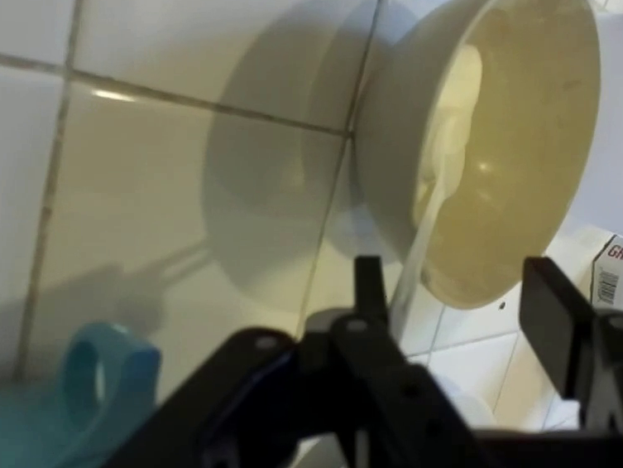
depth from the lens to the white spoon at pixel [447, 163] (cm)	26.4
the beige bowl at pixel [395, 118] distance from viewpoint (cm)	19.2
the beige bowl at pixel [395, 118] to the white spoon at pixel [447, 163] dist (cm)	8.0
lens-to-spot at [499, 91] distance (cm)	26.0
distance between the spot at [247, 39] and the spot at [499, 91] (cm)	12.1
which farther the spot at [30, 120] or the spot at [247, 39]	spot at [247, 39]
